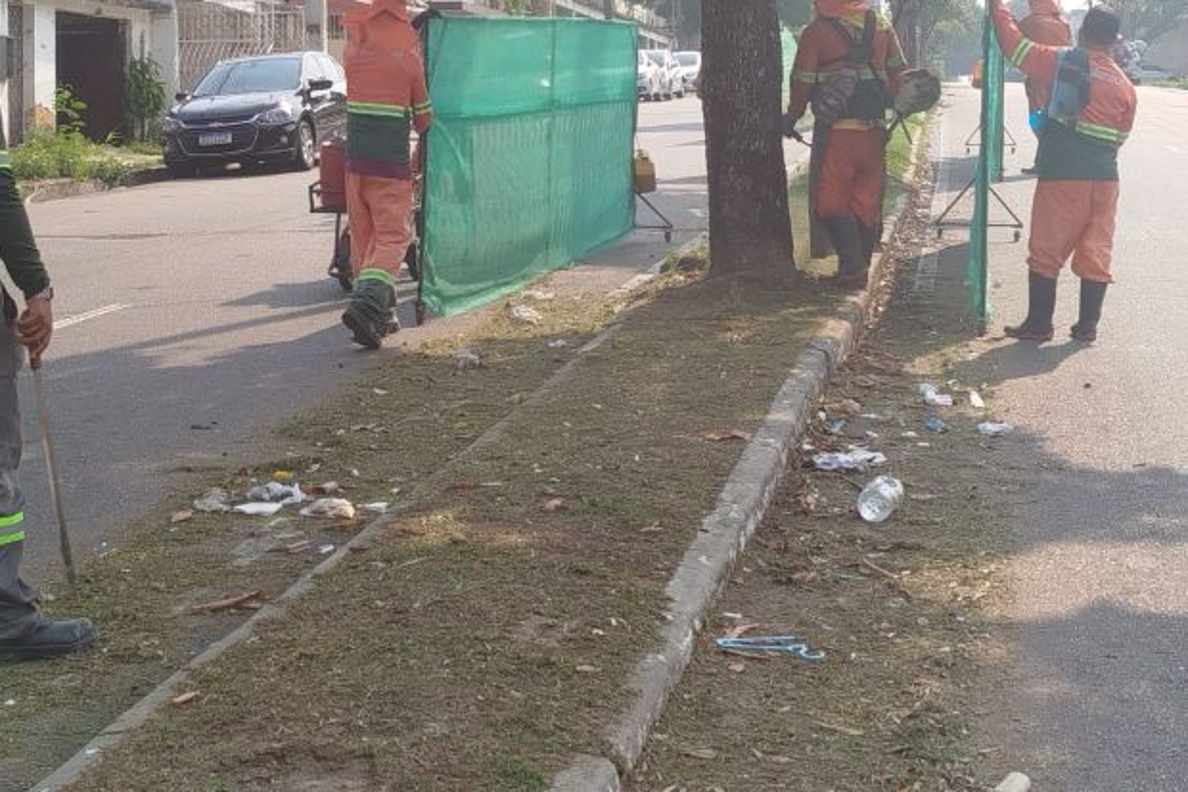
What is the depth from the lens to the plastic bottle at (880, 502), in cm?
627.7
